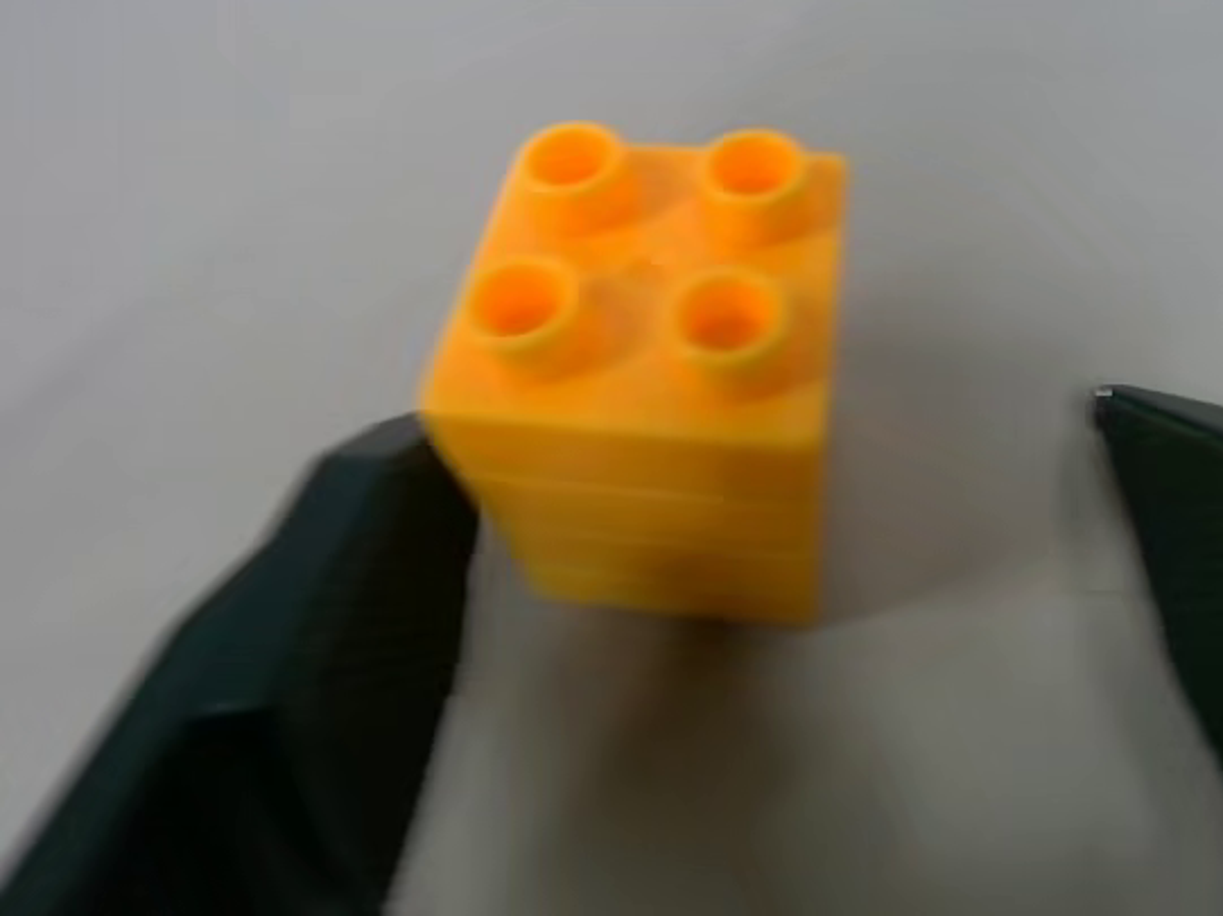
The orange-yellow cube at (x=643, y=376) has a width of 0.03 meters.
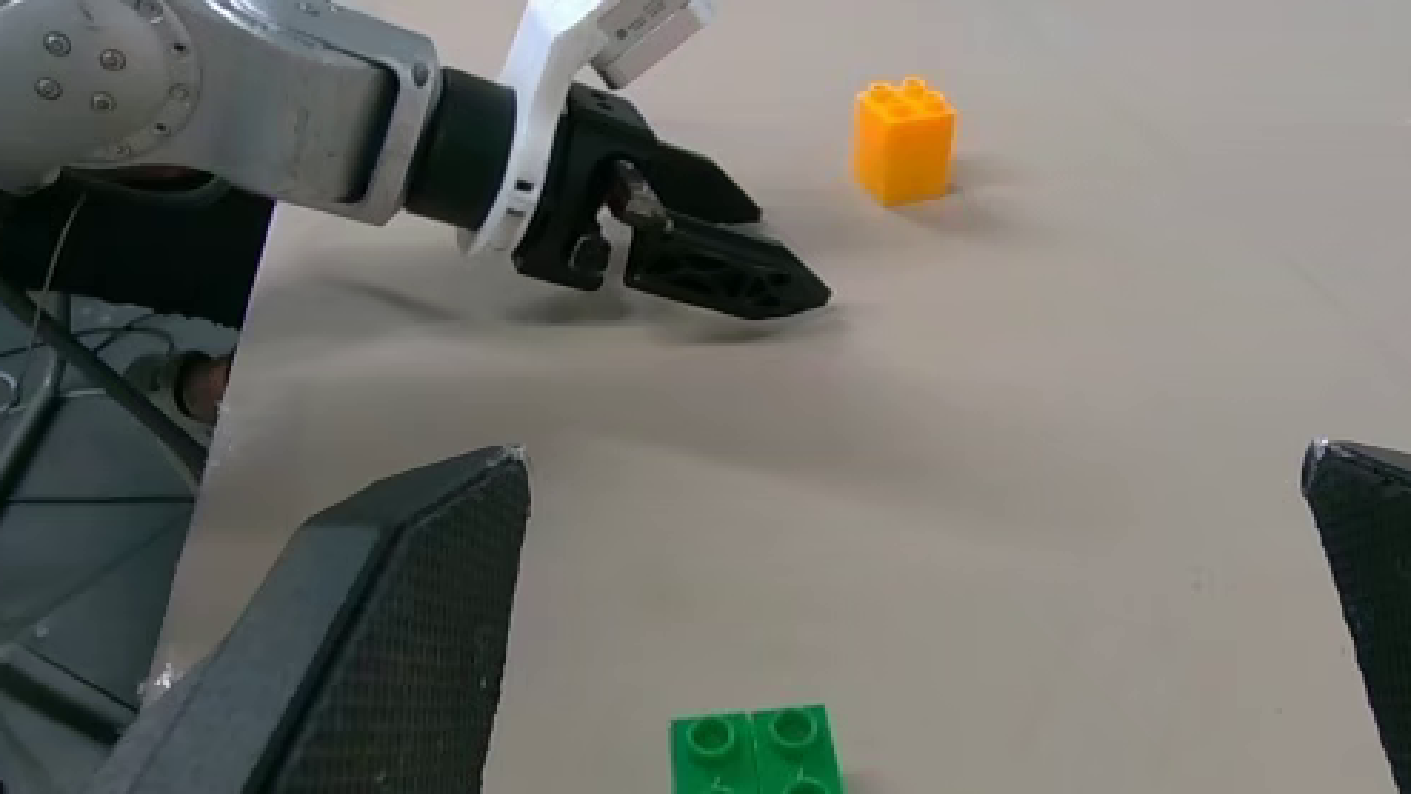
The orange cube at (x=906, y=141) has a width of 0.04 meters.
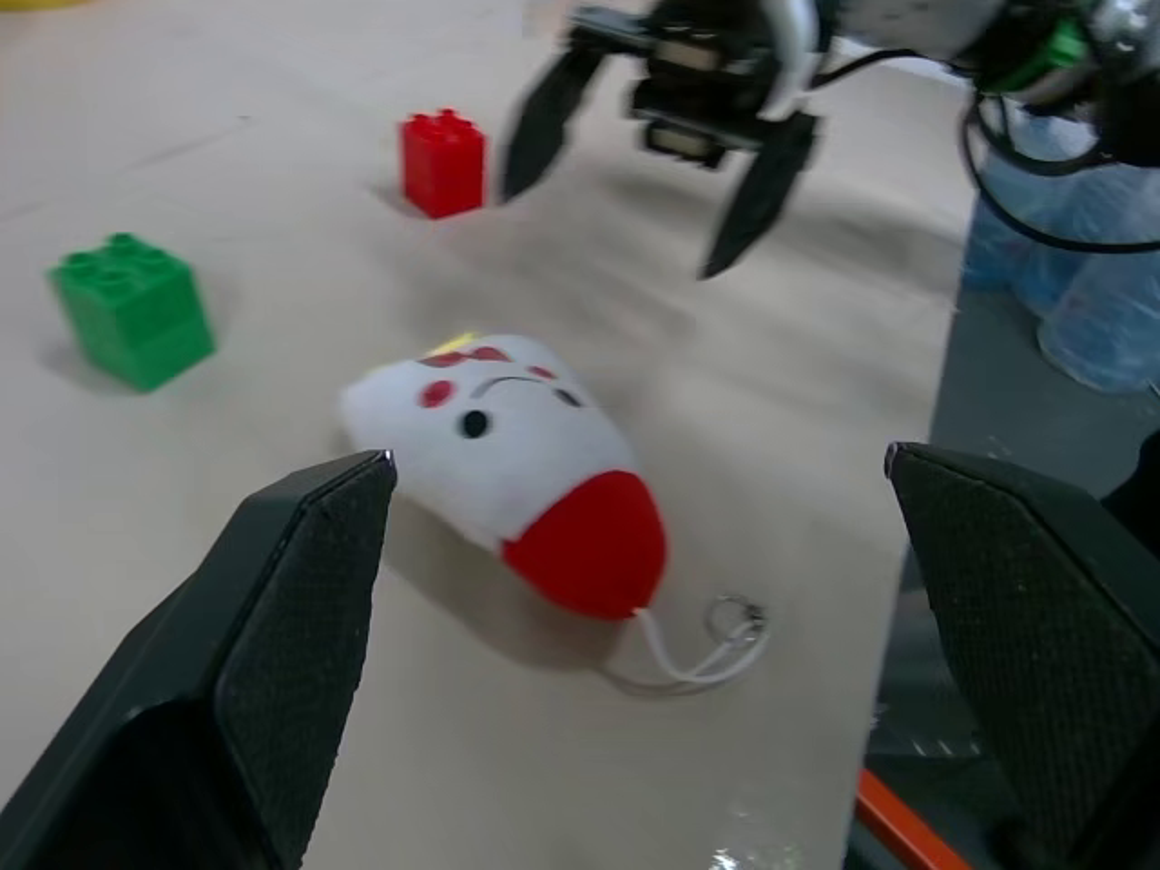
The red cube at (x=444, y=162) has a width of 0.04 meters.
